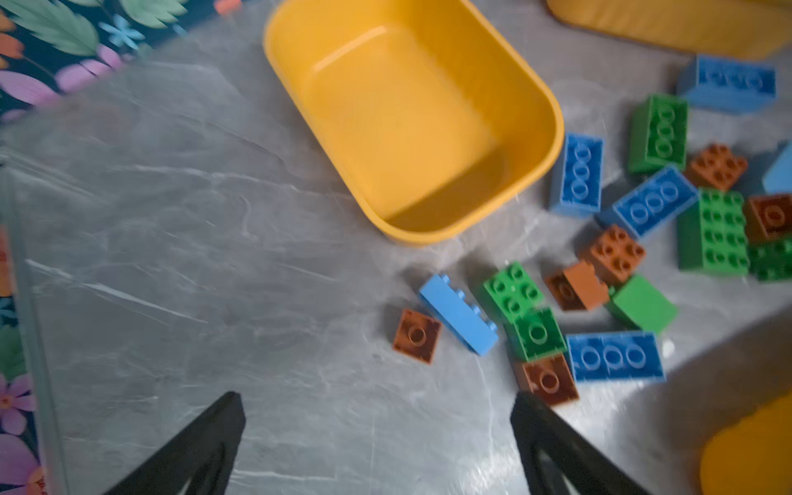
<question>If your eyes travel down the frame, which of the small green brick seen at column 658, row 135 or the small reddish-brown studded plastic brick seen at column 419, row 328 is the final one they meet?
A: the small green brick B: the small reddish-brown studded plastic brick</question>
<answer>B</answer>
<question>If I rotate the picture 270 degrees clockwise, is the gripper above or below the blue brick seen at column 460, row 317?
A: above B: below</question>
<answer>B</answer>
<question>From this camera angle, which side of the blue brick seen at column 460, row 317 should you avoid searching to find the reddish-brown lego seen at column 705, row 174: left or right?
A: left B: right</question>
<answer>A</answer>
